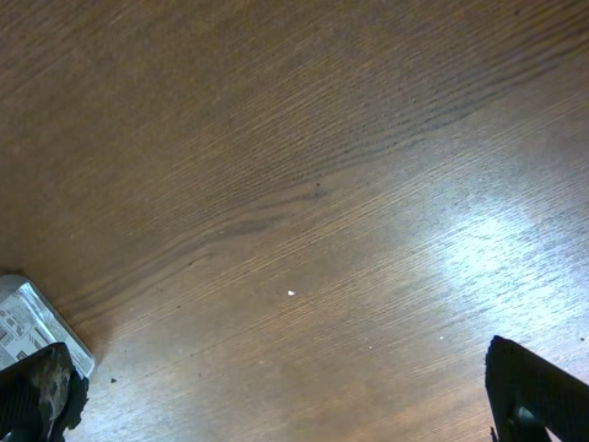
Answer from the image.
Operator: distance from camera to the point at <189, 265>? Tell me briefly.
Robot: 30.7 cm.
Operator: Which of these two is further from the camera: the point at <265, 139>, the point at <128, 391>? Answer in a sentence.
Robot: That would be the point at <128, 391>.
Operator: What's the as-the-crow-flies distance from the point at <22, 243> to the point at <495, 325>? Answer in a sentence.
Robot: They're about 38.5 cm apart.
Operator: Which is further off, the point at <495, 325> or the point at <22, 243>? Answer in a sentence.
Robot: It's the point at <495, 325>.
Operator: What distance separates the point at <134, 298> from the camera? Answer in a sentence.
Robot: The camera is 31.5 cm from the point at <134, 298>.
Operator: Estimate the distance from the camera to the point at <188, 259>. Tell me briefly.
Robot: Roughly 30.5 cm.
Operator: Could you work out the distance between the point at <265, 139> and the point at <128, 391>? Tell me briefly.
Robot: Around 25.9 cm.
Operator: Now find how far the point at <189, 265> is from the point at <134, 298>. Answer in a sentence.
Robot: It's about 5.7 cm.
